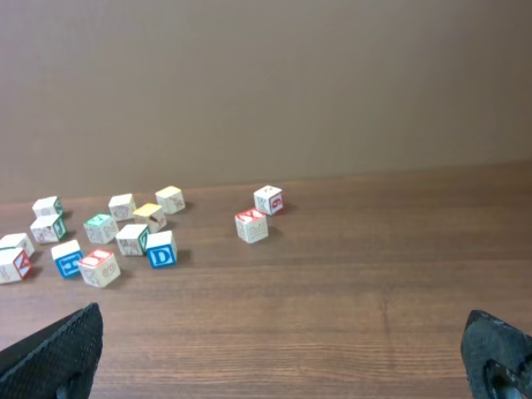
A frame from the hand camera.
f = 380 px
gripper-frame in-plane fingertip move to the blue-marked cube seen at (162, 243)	left by 14.3 cm, down by 16.7 cm
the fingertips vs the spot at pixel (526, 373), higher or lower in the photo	higher
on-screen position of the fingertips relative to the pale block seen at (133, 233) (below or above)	below
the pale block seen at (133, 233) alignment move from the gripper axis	left by 18.8 cm, down by 17.1 cm
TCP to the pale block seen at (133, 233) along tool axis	32.7 cm
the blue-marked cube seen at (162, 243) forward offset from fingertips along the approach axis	29.9 cm
